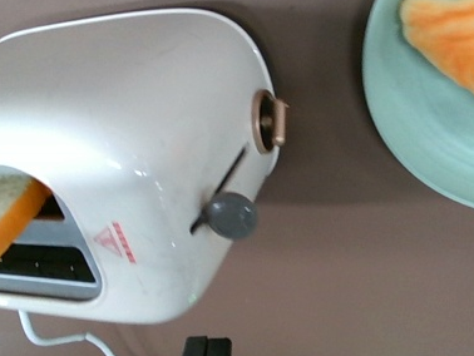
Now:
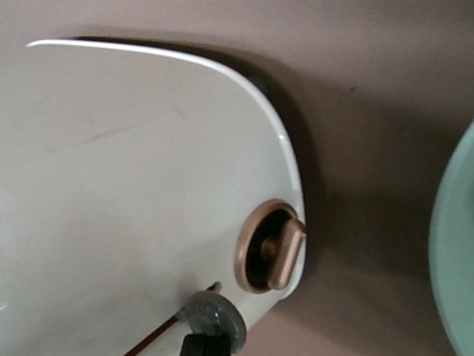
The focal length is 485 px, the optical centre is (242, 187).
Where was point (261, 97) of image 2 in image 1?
[234, 24]
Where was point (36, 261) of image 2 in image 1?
[170, 118]
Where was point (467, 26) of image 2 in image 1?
out of view
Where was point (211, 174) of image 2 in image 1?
[228, 71]
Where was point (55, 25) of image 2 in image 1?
[16, 21]
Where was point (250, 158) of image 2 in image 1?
[242, 62]
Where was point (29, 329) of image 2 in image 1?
[180, 156]
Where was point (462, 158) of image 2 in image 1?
[373, 24]
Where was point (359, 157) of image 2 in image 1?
[302, 54]
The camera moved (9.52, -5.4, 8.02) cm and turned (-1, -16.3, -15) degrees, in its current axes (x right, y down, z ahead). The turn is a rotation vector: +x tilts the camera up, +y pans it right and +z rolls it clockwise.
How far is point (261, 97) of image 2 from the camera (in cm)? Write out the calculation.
Match in image 1: (234, 24)
Lens distortion: small
Without the rotation = (234, 24) rotated by (1, 16.3, 15) degrees = (421, 29)
Disparity in x = 421 − 261 = 160 px
Pixels from centre = 421 − 242 = 179 px
Depth = (focal length × move right − pixels from centre × move ahead) / disparity = (485 × 9.52 − 179 × 8.02) / 160 = (4617.2 − 1435.58) / 160 = 3181.62 / 160 = 19.9 cm
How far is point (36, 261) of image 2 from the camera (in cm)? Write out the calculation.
Match in image 1: (170, 118)
Lens distortion: small
Without the rotation = (170, 118) rotated by (1, 16.3, 15) degrees = (329, 111)
Disparity in x = 329 − 36 = 293 px
Pixels from centre = 329 − 242 = 87 px
Depth = (focal length × move right − pixels from centre × move ahead) / disparity = (485 × 9.52 − 87 × 8.02) / 293 = (4617.2 − 697.74) / 293 = 3919.46 / 293 = 13.4 cm
